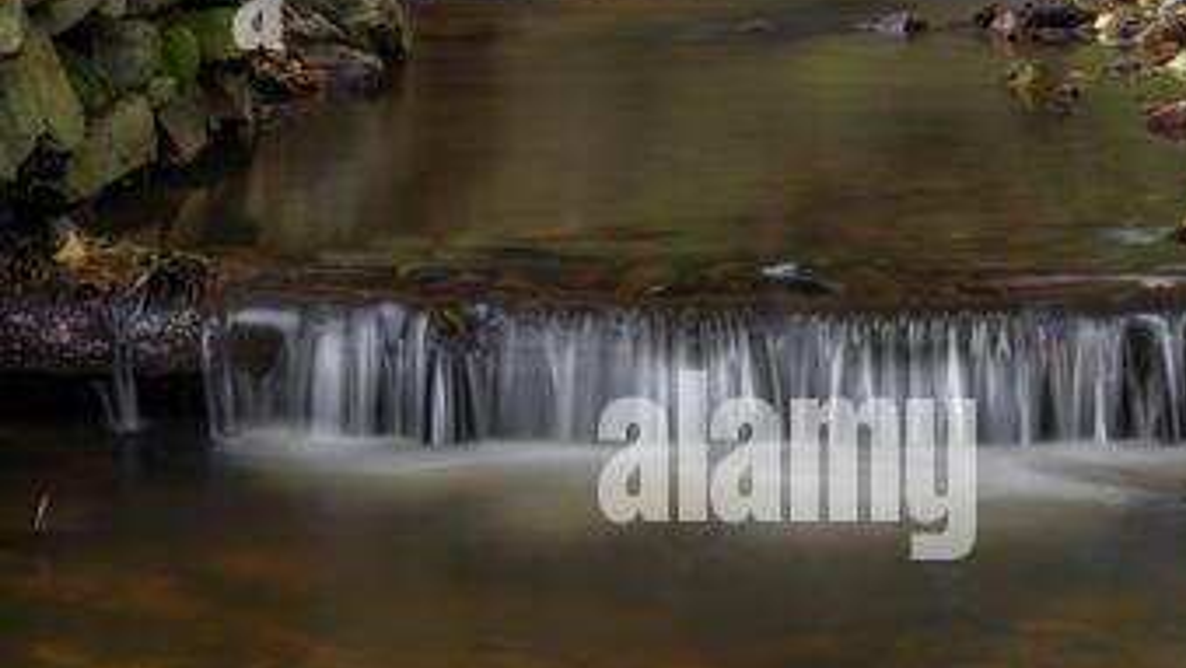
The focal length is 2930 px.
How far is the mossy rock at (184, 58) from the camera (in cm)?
1463.3
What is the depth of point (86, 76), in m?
13.309
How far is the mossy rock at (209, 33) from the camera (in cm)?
1507.8
